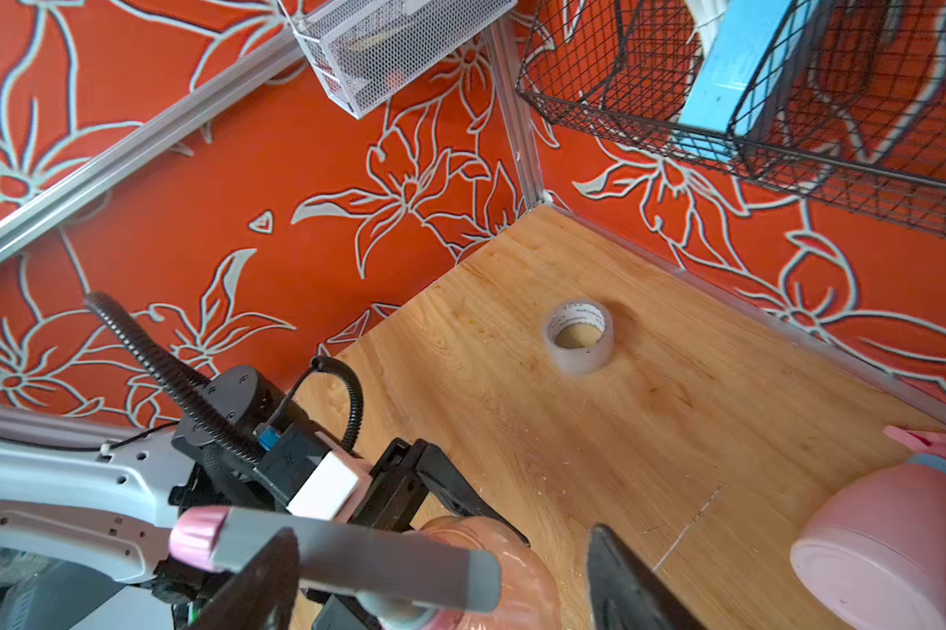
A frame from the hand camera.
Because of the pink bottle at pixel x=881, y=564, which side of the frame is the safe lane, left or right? left
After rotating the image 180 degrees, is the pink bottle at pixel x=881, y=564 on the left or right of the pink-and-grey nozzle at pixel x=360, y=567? left
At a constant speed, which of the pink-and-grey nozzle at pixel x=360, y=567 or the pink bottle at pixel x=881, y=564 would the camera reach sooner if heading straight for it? the pink-and-grey nozzle
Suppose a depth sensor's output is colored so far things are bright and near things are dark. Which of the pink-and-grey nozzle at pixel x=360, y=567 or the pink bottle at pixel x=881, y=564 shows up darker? the pink-and-grey nozzle
